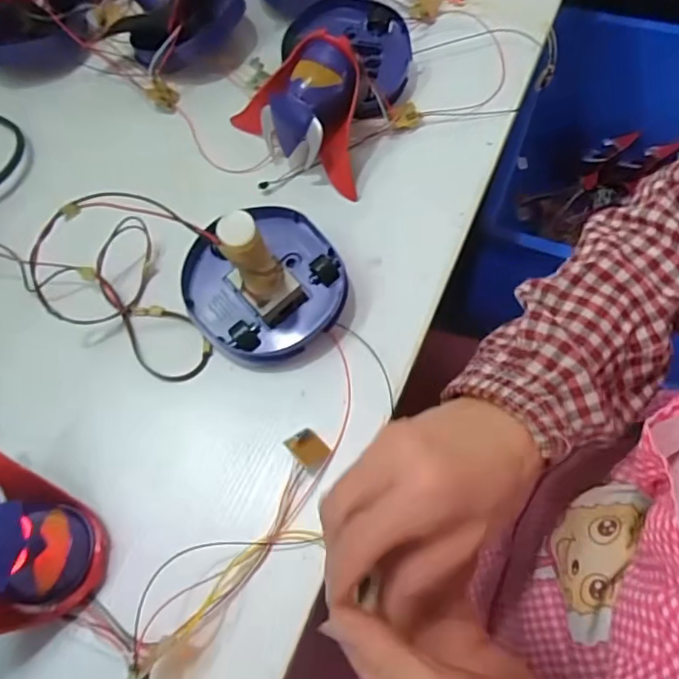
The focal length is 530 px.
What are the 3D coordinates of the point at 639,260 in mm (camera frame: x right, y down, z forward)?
(171, -45, 302)

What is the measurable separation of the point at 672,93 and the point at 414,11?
0.462 meters

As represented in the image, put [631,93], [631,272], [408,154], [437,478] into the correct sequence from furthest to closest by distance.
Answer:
1. [631,93]
2. [408,154]
3. [631,272]
4. [437,478]

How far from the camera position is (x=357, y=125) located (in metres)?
0.440

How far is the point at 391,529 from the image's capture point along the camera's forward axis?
0.231 meters

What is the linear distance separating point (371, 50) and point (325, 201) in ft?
0.515

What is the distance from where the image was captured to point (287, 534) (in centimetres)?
31.6

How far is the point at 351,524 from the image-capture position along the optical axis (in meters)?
0.241

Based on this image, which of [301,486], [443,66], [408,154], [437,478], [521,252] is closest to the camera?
[437,478]

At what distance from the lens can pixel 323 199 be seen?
16.58 inches

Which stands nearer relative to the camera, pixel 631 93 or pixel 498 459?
pixel 498 459

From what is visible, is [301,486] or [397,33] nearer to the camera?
[301,486]

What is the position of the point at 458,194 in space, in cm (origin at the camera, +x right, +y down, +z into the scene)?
(9.5, -11.5, 42.3)

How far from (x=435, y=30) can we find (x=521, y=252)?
241 mm

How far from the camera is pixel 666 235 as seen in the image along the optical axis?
0.992 feet

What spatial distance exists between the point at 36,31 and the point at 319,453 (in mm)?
460

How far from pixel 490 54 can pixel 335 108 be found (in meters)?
0.181

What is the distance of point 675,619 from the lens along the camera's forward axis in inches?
8.13

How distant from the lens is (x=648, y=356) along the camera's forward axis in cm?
29.8

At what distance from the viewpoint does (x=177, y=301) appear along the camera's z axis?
394mm

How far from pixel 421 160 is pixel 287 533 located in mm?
307

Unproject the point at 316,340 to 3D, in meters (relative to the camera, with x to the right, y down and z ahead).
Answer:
(-0.016, 0.001, 0.360)
